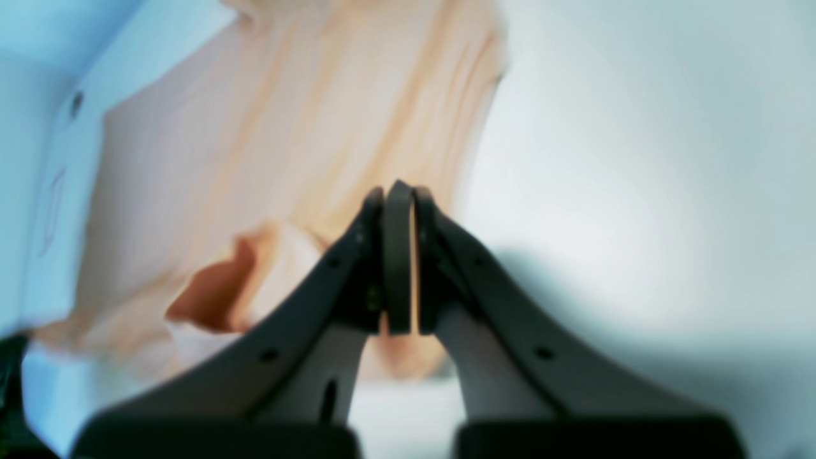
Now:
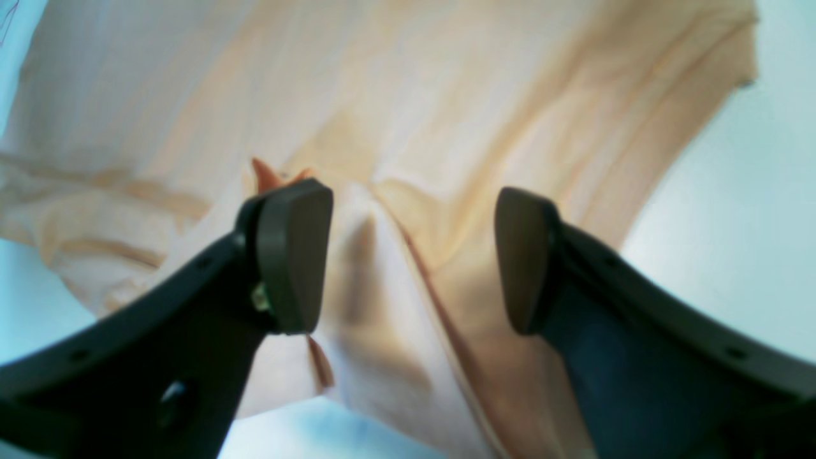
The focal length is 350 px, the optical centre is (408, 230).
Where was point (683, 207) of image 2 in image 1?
[498, 184]
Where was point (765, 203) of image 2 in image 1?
[543, 165]
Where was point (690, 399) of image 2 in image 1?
on the gripper
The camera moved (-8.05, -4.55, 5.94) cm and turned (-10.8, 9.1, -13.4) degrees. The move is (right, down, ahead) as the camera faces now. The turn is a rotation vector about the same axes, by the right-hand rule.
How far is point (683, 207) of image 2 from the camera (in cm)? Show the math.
Match in image 1: (498, 184)
Lens distortion: small
Corrected for the turn = (498, 184) rotated by (10.8, -9.1, 13.4) degrees = (459, 134)
Disparity in x = 459 - 683 = -224 px
Pixels from centre = 459 - 408 = 51 px
Depth = (focal length × move right - pixels from centre × move ahead) / disparity = (350 × (-8.05) - 51 × 5.94) / (-224) = (-2817.5 - 302.94) / (-224) = -3120.44 / (-224) = 13.9 cm
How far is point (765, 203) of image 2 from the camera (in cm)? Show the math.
Match in image 1: (543, 165)
Lens distortion: small
Corrected for the turn = (543, 165) rotated by (10.8, -9.1, 13.4) degrees = (506, 126)
Disparity in x = 506 - 765 = -259 px
Pixels from centre = 506 - 408 = 98 px
Depth = (focal length × move right - pixels from centre × move ahead) / disparity = (350 × (-8.05) - 98 × 5.94) / (-259) = (-2817.5 - 582.12) / (-259) = -3399.62 / (-259) = 13.1 cm
